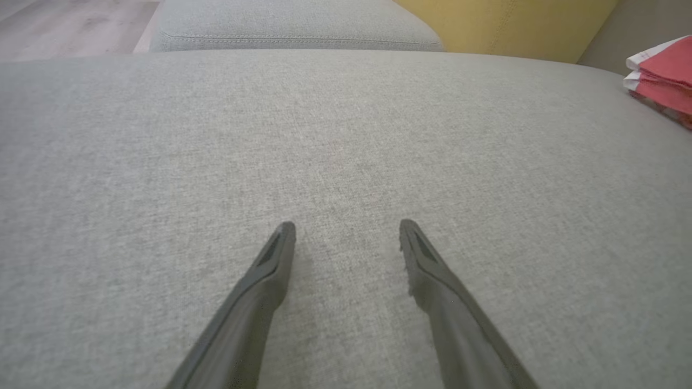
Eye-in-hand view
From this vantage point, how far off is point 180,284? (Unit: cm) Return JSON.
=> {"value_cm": 9.2}
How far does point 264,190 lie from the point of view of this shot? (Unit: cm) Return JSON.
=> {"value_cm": 12.4}
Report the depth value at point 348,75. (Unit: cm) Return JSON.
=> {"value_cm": 22.1}
